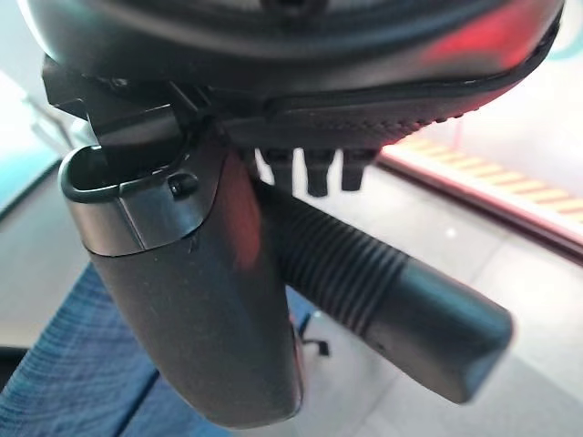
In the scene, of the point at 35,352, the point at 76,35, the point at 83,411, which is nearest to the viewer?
the point at 76,35

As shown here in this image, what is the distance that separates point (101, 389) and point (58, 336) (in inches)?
2.87

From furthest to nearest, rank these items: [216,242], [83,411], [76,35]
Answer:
[83,411], [216,242], [76,35]

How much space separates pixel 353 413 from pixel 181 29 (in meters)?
0.81

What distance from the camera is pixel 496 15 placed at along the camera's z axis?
0.04 meters

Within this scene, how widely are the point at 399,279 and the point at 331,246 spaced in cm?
1.9

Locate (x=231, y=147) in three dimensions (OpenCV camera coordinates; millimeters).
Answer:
(-14, -18, 64)

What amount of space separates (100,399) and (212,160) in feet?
0.86

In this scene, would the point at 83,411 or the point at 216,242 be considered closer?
the point at 216,242

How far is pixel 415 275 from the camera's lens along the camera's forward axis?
0.07 metres

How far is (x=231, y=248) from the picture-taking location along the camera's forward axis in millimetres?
64

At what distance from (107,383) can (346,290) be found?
0.809 ft

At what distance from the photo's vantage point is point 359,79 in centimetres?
4.7

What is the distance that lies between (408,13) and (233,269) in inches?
2.24

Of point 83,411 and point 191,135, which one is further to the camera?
point 83,411

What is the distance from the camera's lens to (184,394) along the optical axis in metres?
0.08

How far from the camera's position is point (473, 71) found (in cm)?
4.7

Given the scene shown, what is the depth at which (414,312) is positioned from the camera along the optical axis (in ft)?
0.23

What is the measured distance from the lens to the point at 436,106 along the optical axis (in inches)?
2.07

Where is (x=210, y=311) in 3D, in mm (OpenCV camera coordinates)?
(-19, 21, 67)

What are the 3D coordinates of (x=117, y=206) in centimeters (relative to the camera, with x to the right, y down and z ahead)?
(-3.3, -0.4, 5.3)

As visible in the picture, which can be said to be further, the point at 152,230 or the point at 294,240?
the point at 294,240

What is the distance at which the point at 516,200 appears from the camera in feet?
2.23
